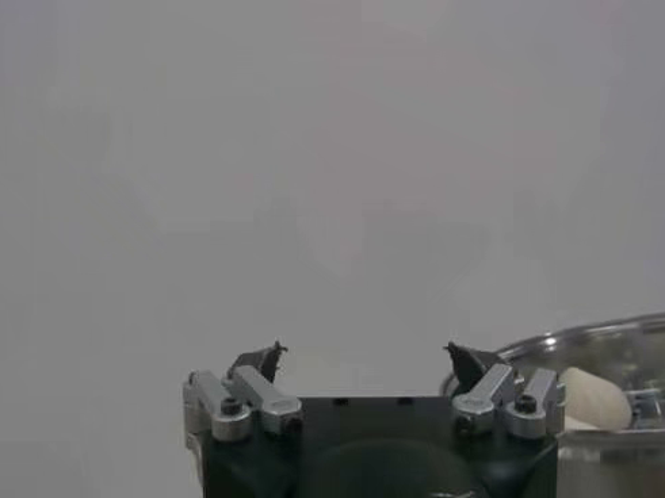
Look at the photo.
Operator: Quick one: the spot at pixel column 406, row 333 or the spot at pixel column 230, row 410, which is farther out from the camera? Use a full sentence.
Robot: Of the spot at pixel column 230, row 410 and the spot at pixel column 406, row 333, the more remote from the camera is the spot at pixel column 406, row 333.
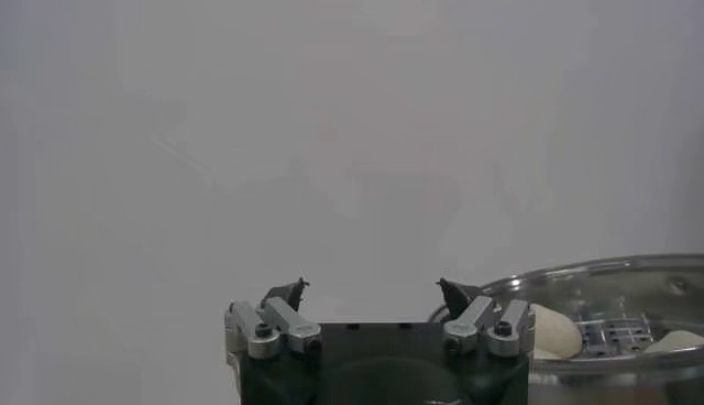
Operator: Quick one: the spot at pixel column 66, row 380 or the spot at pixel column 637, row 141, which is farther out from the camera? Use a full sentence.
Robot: Of the spot at pixel column 637, row 141 and the spot at pixel column 66, row 380, the more remote from the camera is the spot at pixel column 637, row 141.
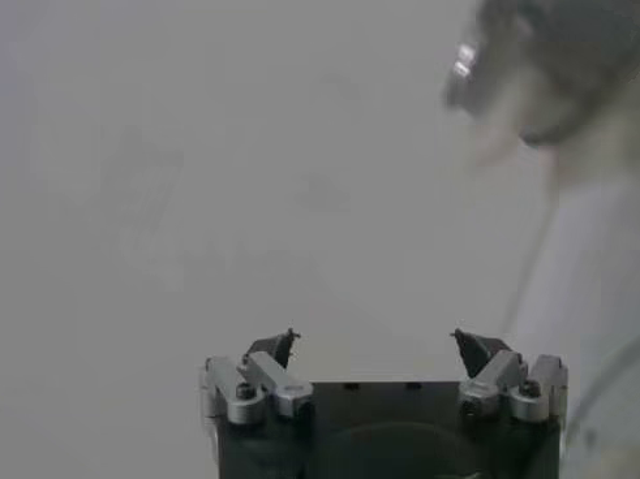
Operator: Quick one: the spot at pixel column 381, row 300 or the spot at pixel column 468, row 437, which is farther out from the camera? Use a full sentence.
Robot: Of the spot at pixel column 468, row 437 and the spot at pixel column 381, row 300, the more remote from the camera is the spot at pixel column 381, row 300.
